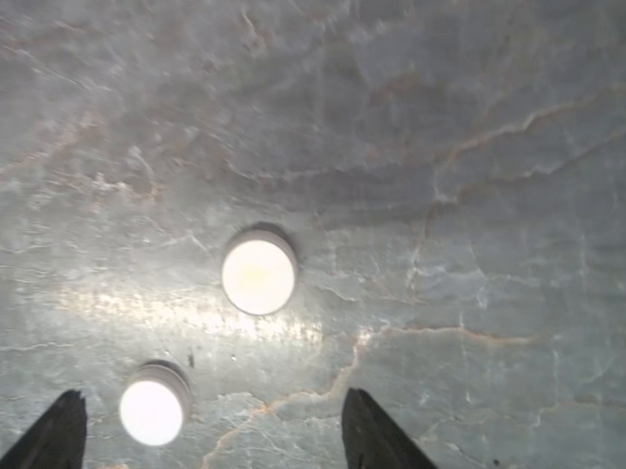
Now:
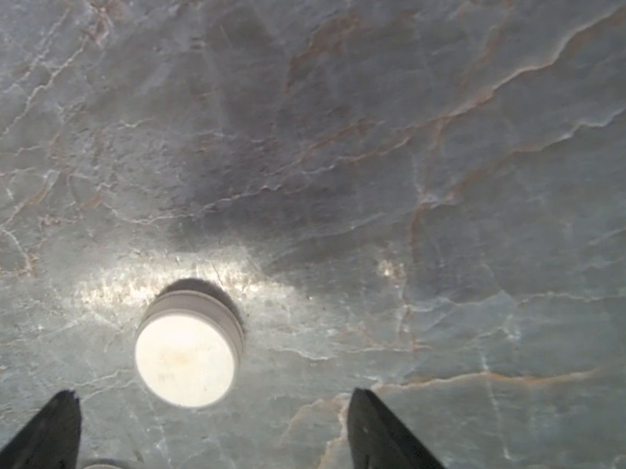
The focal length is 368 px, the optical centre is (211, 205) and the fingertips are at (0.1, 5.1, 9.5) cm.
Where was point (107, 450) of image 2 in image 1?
[167, 353]
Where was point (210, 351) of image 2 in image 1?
[279, 273]
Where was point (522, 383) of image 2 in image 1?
[484, 340]
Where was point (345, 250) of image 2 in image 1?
[381, 221]
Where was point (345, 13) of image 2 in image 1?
[409, 74]
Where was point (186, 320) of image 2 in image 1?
[268, 245]
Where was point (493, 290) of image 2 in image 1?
[473, 268]
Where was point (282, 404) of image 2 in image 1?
[314, 332]
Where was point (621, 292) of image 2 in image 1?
[552, 283]
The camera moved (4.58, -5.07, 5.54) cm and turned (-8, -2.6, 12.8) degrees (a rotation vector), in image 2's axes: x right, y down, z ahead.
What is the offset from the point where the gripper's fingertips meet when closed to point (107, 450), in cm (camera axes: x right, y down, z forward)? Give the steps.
In image 1: (167, 353)
Lens distortion: small
Corrected for the turn = (167, 353) rotated by (8, 2.6, -12.8) degrees = (212, 300)
Disparity in y = 300 - 450 = -150 px
Pixels from centre = 300 - 205 = 95 px
Depth = (focal length × move down - pixels from centre × move ahead) / disparity = (368 × (-5.07) - 95 × 5.54) / (-150) = (-1865.76 - 526.3) / (-150) = -2392.06 / (-150) = 15.9 cm
Right of the camera ≈ -4.5 cm
Down from the camera ≈ 9.9 cm
From the fingertips = (right, down, depth) - fingertips = (-4.5, 9.9, 15.9) - (0.1, 5.1, 9.5) = (-4.6, 4.8, 6.4) cm
Is that point where the fingertips would close? no
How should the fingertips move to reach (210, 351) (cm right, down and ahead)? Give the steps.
In image 1: (279, 273)
Lens distortion: small
Corrected for the turn = (279, 273) rotated by (8, 2.6, -12.8) degrees = (303, 203)
Disparity in y = 203 - 351 = -148 px
Pixels from centre = 203 - 205 = -2 px
Depth = (focal length × move down - pixels from centre × move ahead) / disparity = (368 × (-5.07) - (-2) × 5.54) / (-148) = (-1865.76 - (-11.08)) / (-148) = -1854.68 / (-148) = 12.5 cm
Right of the camera ≈ 0.0 cm
Down from the camera ≈ 4.7 cm
From the fingertips = (right, down, depth) - fingertips = (0.0, 4.7, 12.5) - (0.1, 5.1, 9.5) = (-0.1, -0.4, 3.0) cm
Is that point where the fingertips would close? no
